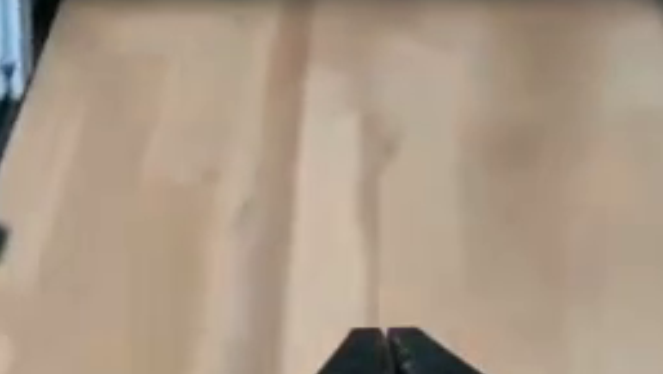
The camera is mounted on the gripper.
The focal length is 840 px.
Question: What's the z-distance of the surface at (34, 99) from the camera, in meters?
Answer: 0.539 m

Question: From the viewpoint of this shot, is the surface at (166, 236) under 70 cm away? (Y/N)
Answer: Y

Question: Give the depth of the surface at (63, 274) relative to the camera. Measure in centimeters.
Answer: 44.9 cm

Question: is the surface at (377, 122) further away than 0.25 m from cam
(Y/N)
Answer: Y

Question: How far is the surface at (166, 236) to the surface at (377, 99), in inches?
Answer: 6.3 in

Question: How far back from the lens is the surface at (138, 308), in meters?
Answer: 0.433 m

